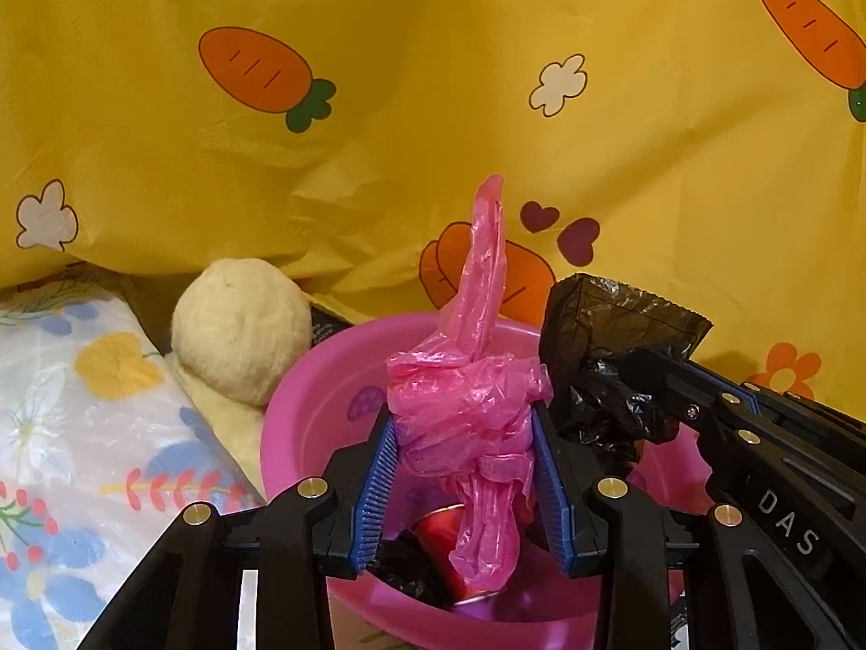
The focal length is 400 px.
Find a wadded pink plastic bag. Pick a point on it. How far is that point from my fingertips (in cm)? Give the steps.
Where the fingertips would meet: pixel (463, 420), depth: about 13.1 cm
Wadded pink plastic bag: pixel (470, 404), depth: about 10.2 cm
Ahead = object depth - fingertip depth = 10.2 - 13.1 = -2.9 cm
Right of the fingertips: about 0.2 cm
Down from the fingertips: about -1.2 cm
Straight-line distance = sqrt(ahead^2 + right^2 + down^2) = sqrt((-2.9)^2 + 0.2^2 + (-1.2)^2) = 3.1 cm
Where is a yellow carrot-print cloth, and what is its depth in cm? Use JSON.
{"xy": [470, 97], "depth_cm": 37.3}
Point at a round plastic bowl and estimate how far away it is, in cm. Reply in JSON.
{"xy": [313, 397], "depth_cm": 20.2}
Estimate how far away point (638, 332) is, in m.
0.149
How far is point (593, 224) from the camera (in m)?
0.360
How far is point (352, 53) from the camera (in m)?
0.351
